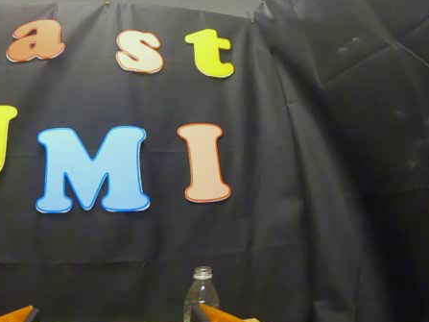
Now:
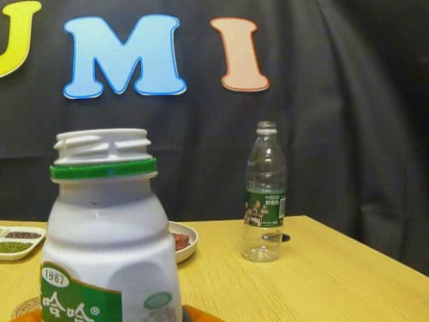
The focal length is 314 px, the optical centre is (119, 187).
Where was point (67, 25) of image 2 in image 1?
[40, 136]
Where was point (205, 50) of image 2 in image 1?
[170, 161]
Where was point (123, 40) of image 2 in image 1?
[92, 155]
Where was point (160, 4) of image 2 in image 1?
[130, 110]
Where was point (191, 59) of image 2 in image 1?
[156, 171]
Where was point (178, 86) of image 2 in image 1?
[142, 203]
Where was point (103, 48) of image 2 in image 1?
[73, 163]
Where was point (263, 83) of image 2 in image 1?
[225, 191]
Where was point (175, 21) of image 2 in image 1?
[142, 133]
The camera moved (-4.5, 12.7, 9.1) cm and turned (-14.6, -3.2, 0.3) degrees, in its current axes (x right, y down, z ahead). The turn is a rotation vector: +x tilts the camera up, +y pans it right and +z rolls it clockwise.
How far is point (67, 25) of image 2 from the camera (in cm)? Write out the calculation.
In image 1: (40, 136)
Lens distortion: too large to triangulate
Depth by eye ≈ 83.3 cm
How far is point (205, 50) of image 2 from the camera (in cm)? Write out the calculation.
In image 1: (170, 161)
Lens distortion: too large to triangulate
Depth by eye ≈ 82.3 cm
